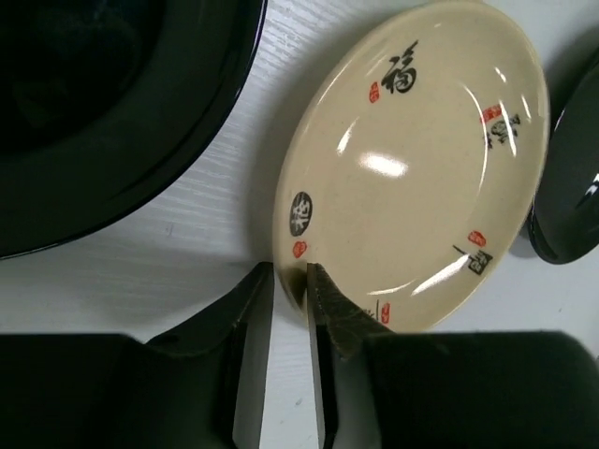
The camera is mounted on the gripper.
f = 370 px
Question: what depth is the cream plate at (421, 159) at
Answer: I'd say 166mm.

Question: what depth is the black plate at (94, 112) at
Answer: I'd say 96mm.

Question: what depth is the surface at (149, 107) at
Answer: I'd say 98mm.

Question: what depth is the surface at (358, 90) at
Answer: I'd say 134mm.

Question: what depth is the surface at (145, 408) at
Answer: I'd say 38mm.

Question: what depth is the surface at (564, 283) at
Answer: I'd say 308mm.

